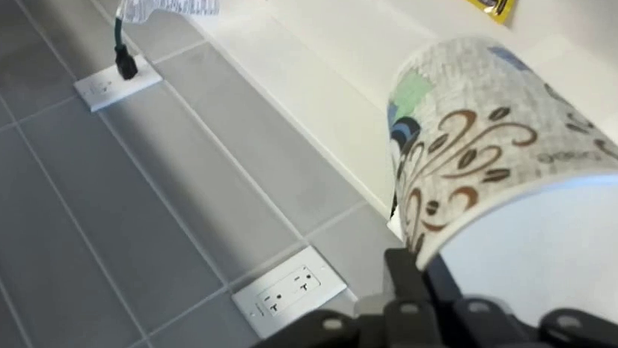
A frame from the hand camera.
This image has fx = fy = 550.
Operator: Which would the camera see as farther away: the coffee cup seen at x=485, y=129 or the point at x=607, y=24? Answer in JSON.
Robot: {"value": "point at x=607, y=24"}
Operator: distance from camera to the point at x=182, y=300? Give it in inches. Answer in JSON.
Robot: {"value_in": 25.6}
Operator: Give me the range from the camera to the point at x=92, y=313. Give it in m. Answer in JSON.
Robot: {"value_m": 0.654}
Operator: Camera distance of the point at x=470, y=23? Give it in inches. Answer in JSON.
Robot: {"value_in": 23.1}
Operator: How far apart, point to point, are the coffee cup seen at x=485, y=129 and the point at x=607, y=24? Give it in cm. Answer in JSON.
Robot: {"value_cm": 36.6}
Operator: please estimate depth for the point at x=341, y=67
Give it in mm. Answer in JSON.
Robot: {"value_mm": 852}
